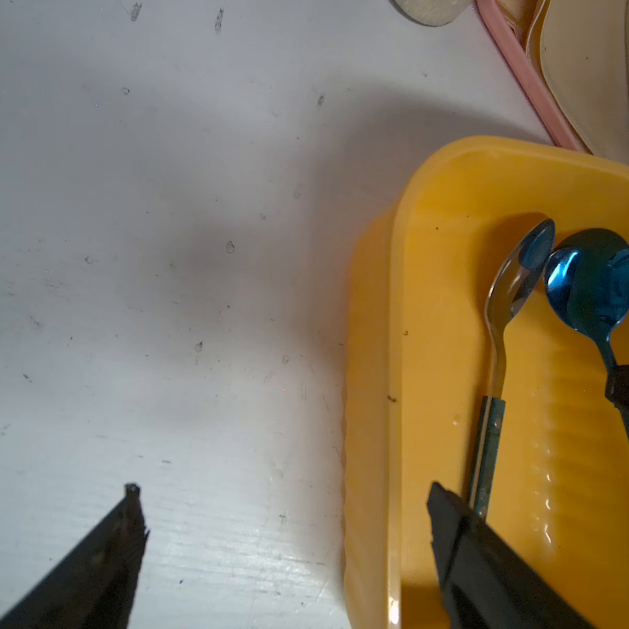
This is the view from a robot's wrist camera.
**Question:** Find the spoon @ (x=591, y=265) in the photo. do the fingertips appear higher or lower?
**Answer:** lower

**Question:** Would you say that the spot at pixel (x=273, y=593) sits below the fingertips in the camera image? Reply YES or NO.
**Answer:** YES

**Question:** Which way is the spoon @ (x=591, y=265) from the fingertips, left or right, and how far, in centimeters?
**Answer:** 15.9 right

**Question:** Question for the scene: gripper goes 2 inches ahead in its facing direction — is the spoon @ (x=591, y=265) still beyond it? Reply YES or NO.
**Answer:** YES

